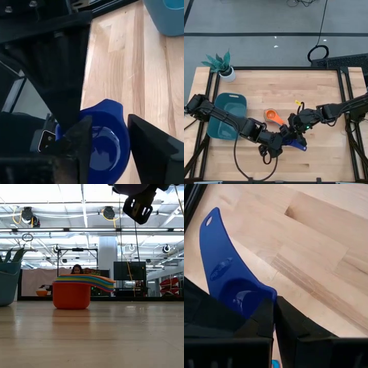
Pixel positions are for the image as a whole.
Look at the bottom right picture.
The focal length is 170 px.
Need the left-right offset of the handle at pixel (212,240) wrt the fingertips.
Maybe 5.1 centimeters to the left.
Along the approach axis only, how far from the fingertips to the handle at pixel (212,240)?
About 5.2 centimeters along the axis.
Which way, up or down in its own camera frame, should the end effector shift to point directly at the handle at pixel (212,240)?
Up, in its own frame.
